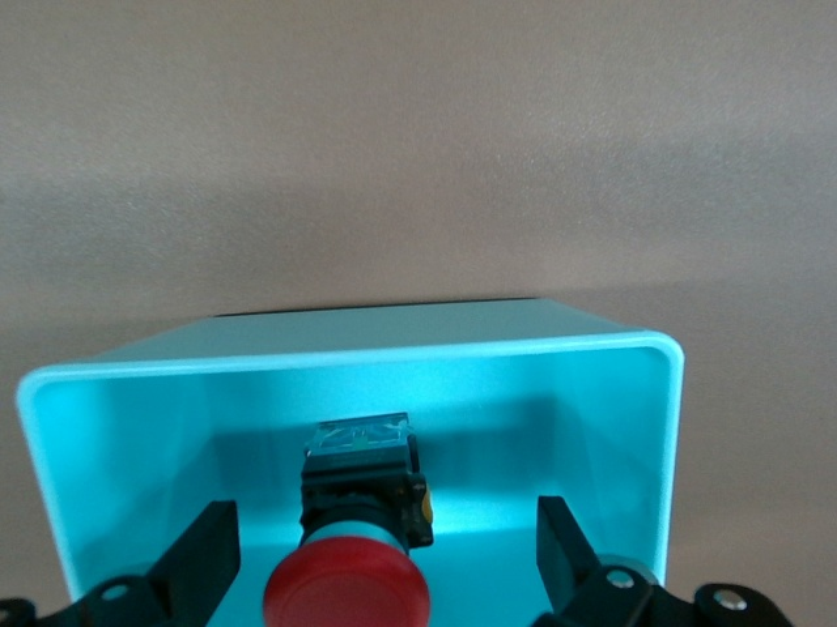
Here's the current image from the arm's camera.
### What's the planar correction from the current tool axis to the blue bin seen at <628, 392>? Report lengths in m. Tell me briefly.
Roughly 0.063 metres to the right and 0.046 metres up.

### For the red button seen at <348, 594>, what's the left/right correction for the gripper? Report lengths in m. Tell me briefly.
It's 0.005 metres to the left.

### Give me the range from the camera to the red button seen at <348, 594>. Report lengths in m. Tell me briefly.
0.108 metres.

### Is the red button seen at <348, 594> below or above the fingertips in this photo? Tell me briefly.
In the photo, the red button seen at <348, 594> is below the fingertips.

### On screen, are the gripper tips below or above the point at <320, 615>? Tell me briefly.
The gripper tips appear above the point at <320, 615> in the 2D image.

